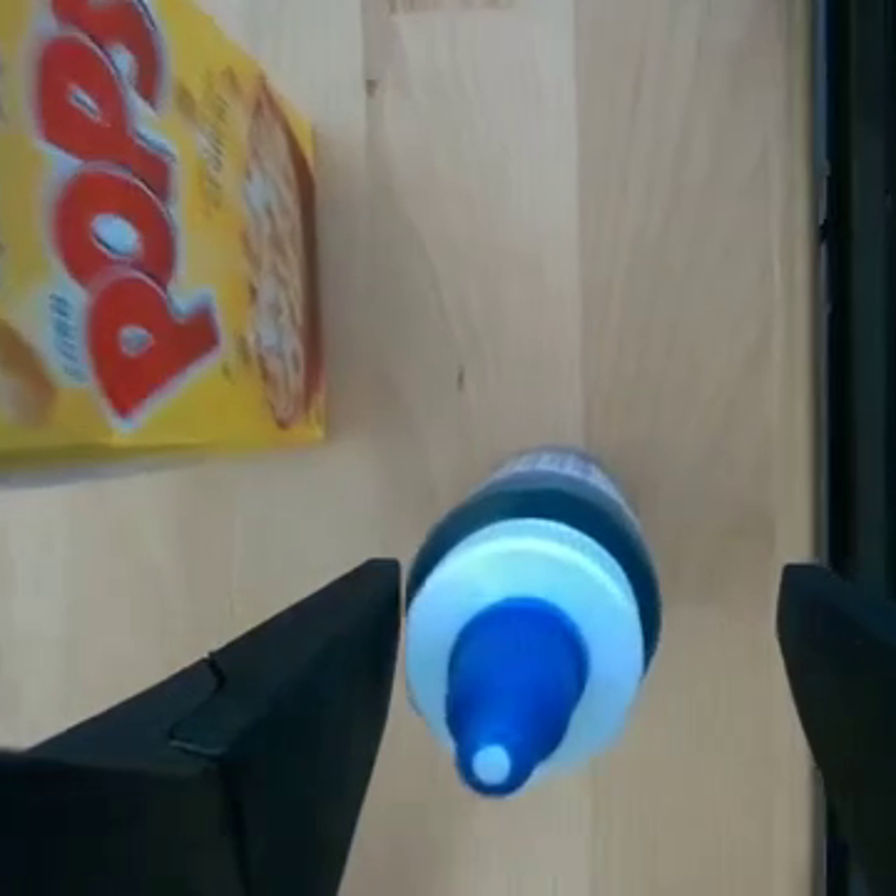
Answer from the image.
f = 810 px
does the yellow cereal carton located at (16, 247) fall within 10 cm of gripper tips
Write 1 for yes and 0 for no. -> 1
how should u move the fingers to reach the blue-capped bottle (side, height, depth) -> Estimate: 0.8 cm left, 1.2 cm up and 2.0 cm back.
